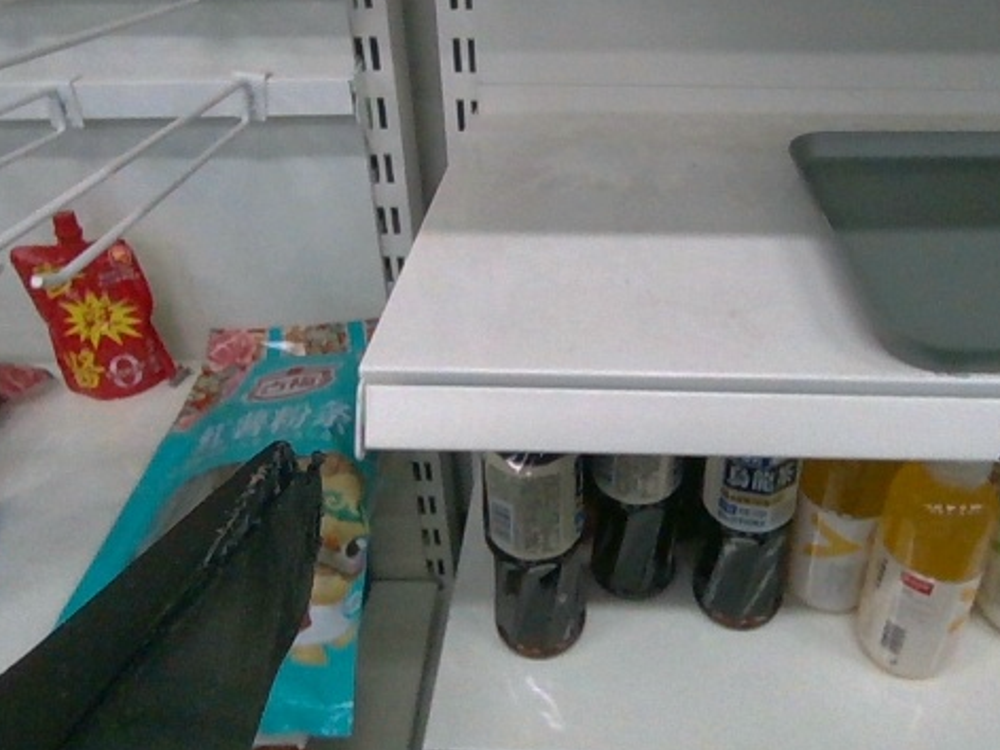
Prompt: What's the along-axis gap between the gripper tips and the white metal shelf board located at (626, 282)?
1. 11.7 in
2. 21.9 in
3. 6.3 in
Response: 1.

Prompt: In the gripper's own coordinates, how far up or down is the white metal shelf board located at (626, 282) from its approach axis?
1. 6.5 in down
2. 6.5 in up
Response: 1.

